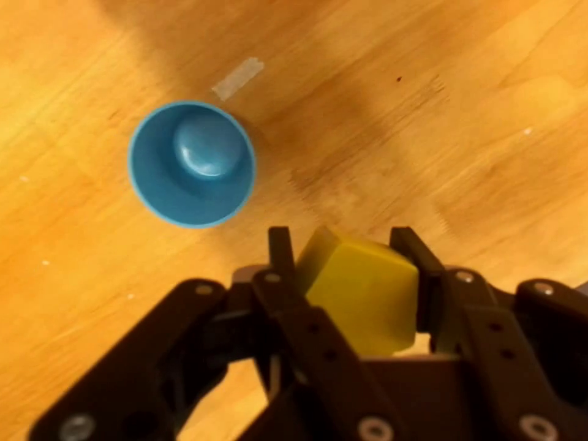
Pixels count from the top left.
The distance from the camera to pixel (x=275, y=190) is 35 centimetres.
The distance from pixel (x=165, y=68) to the yellow block located at (x=367, y=294) is 25 centimetres.
The z-distance from the camera to pixel (x=424, y=414) is 8 centimetres.
The yellow block located at (x=367, y=294) sits 14 centimetres from the camera.
Pixel (x=173, y=323) lies at a distance from pixel (x=424, y=414) of about 6 centimetres.
In this photo, of pixel (x=444, y=241) and pixel (x=173, y=323), the one closer to the camera is pixel (x=173, y=323).
Weighing pixel (x=568, y=233) against pixel (x=196, y=114) for camera distance, the nearer is pixel (x=196, y=114).
